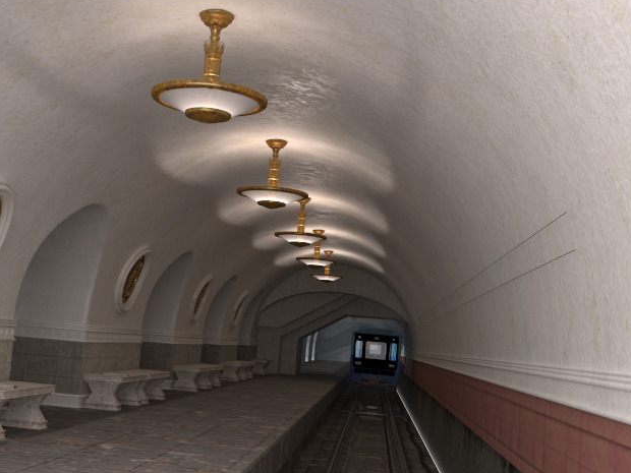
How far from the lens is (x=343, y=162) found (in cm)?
1315

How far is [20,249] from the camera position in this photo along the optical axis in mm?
10263

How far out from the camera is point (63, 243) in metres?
13.0

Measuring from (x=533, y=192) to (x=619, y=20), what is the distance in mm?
2735

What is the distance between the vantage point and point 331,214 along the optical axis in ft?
62.9

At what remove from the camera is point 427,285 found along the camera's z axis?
18043 millimetres

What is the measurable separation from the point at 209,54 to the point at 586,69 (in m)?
4.05

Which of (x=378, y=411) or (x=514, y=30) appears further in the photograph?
(x=378, y=411)

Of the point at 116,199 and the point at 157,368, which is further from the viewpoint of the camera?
the point at 157,368

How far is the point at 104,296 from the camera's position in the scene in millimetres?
13864

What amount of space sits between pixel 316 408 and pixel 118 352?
5.55m

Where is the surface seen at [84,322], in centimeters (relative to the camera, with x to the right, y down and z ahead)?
(-344, 129, 1322)

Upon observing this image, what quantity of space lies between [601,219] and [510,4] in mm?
1260

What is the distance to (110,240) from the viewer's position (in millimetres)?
13133

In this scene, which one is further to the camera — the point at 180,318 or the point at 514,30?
the point at 180,318

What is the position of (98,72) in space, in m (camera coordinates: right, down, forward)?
(-2.10, -1.58, 8.62)

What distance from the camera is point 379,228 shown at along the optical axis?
18.2 meters

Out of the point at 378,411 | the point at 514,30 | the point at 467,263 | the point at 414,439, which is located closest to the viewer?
the point at 514,30

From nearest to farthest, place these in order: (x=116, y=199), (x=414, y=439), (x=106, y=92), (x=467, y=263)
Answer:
1. (x=106, y=92)
2. (x=467, y=263)
3. (x=116, y=199)
4. (x=414, y=439)

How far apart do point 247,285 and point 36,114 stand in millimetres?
17965

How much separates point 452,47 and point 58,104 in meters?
4.31

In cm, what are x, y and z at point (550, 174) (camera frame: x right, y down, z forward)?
(148, -39, 589)

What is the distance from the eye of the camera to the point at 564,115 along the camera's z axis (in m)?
5.09
